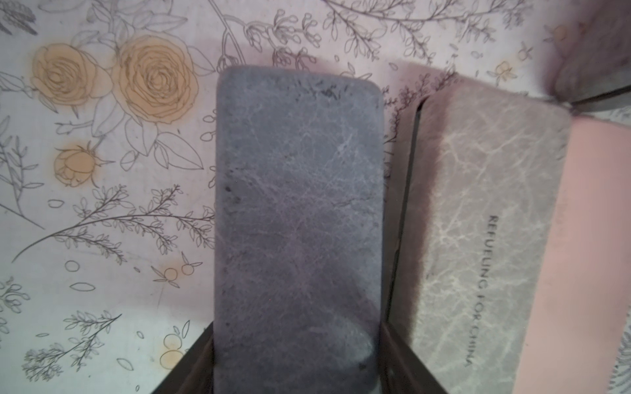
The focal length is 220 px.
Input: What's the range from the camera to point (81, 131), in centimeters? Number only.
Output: 10.8
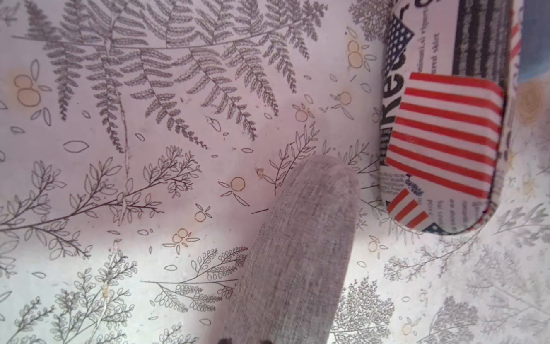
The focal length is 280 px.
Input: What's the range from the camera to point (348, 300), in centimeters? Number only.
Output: 19.2
